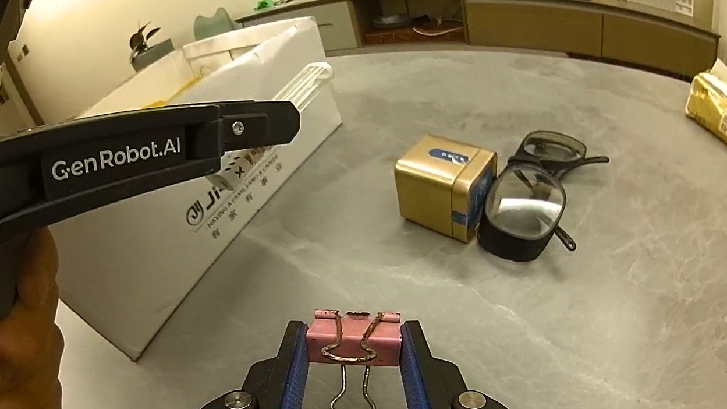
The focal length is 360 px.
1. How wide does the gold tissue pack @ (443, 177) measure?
59 mm
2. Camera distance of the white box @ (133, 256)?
199 mm
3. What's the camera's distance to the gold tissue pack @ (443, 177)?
202 mm
